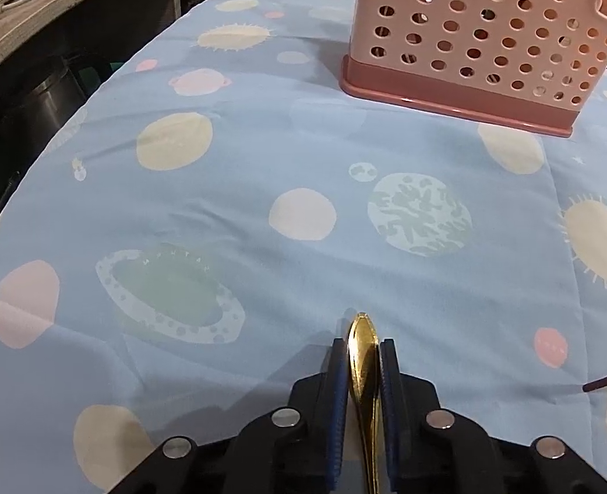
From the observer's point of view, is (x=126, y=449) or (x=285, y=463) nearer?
(x=285, y=463)

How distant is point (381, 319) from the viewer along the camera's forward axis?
134 millimetres

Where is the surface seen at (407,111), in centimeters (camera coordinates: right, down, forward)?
(6.3, -8.6, 20.7)

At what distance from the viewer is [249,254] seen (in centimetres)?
14.9

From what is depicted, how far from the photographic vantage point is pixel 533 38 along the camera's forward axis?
0.155 metres

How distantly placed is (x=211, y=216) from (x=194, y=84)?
4.62 inches

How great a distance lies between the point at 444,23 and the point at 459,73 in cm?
3.7

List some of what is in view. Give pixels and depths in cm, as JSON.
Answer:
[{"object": "blue planet-print counter", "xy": [258, 157], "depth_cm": 18.0}, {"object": "pink perforated plastic utensil basket", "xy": [479, 23], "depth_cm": 15.8}]

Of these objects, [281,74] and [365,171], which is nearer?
[365,171]

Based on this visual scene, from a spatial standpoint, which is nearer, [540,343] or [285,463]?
[285,463]

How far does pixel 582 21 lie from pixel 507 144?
10.2cm

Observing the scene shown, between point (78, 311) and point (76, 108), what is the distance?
0.439 meters

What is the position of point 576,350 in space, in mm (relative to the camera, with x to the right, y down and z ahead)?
(123, 48, 124)

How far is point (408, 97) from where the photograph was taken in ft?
0.692

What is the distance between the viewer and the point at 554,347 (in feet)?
0.410

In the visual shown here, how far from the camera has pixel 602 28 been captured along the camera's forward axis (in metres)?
0.133

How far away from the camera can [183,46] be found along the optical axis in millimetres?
255

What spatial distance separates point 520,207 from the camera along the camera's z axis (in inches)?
6.61
